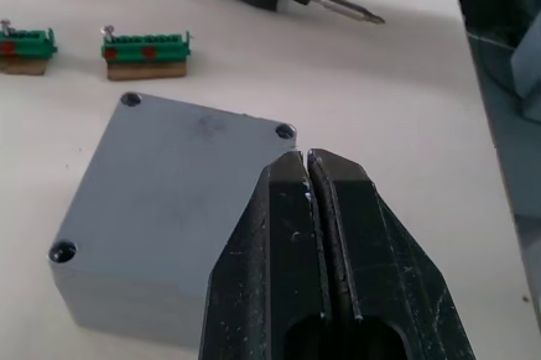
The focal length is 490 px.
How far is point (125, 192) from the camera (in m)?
0.163
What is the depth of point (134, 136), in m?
0.178
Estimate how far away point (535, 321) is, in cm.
21.7
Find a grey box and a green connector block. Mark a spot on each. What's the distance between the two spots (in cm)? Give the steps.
Grey box: pixel (172, 175), depth ≈ 17.1 cm
Green connector block: pixel (164, 47), depth ≈ 26.9 cm
Gap across the image ≈ 6.4 cm
Depth gap = 26.9 - 17.1 = 9.8 cm
Total distance = √(gap across the image² + depth gap²) = √(6.4² + 9.8²) = 11.7 cm
